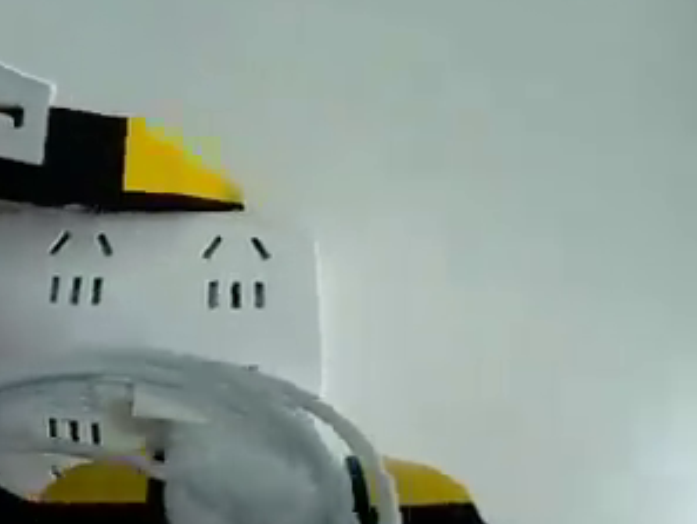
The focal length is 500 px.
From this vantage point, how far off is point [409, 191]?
20 centimeters
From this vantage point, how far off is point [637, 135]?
25 centimeters
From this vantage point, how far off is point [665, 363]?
23 centimeters
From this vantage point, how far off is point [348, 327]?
18 centimeters
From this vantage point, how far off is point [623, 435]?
21 centimeters
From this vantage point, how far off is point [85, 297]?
13 centimeters
